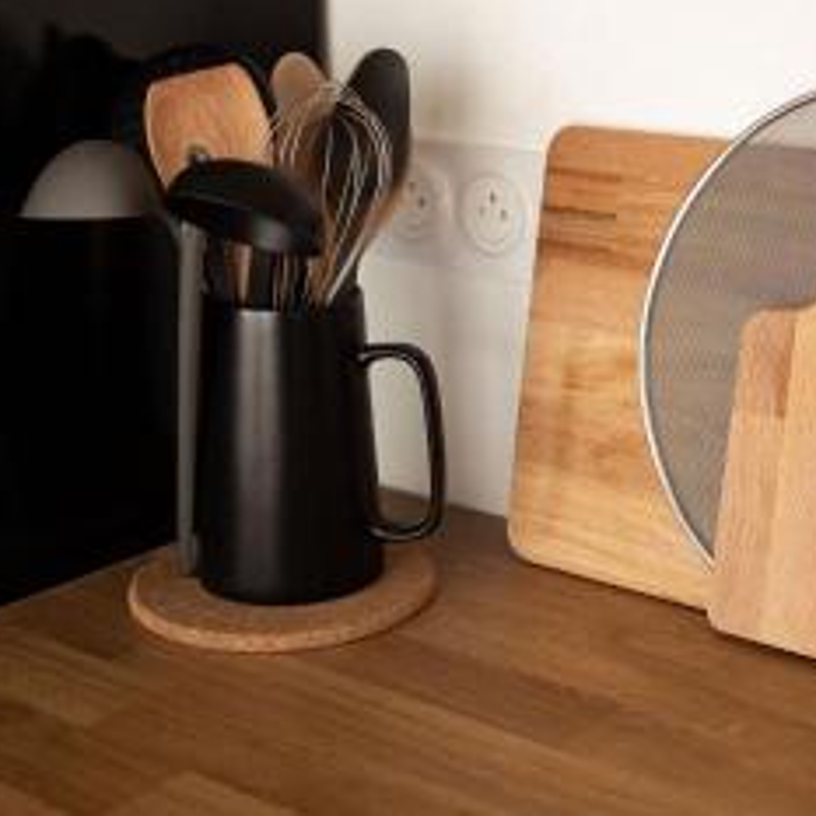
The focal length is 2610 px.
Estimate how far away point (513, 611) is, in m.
1.521
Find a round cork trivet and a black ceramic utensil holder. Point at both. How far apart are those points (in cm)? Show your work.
Round cork trivet: at (274, 621), depth ≈ 146.9 cm
Black ceramic utensil holder: at (299, 453), depth ≈ 146.7 cm
Offset across the image ≈ 9.6 cm
Depth offset = 146.9 - 146.7 = 0.2 cm
Total distance = sqrt(offset across the image^2 + depth offset^2) = sqrt(9.6^2 + 0.2^2) = 9.6 cm
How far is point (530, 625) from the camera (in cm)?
150.3
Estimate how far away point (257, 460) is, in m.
1.466
